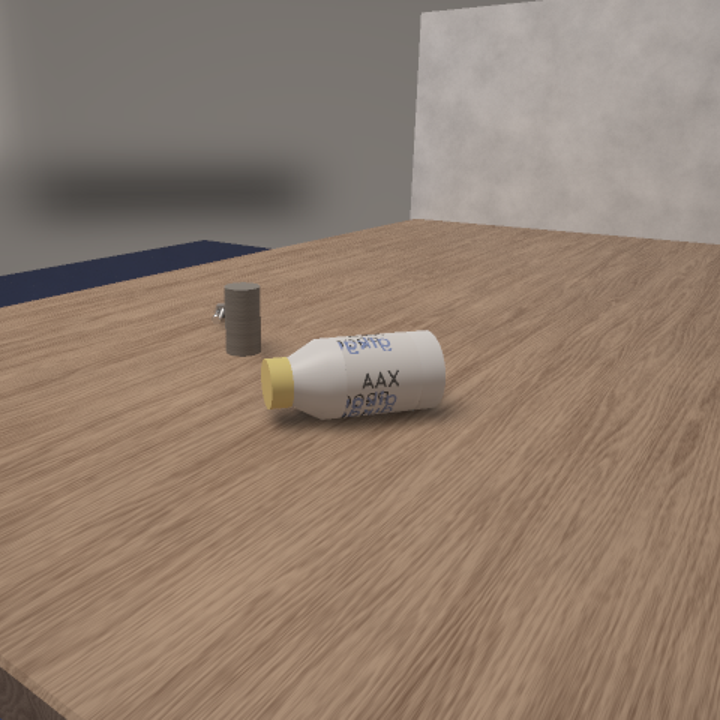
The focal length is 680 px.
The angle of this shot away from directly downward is 71°.
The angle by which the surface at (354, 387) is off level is 85°.
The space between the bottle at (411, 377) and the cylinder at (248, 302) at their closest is 10.3 cm.
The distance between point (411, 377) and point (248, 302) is 16.5 cm.
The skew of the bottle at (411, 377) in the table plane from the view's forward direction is 69°.
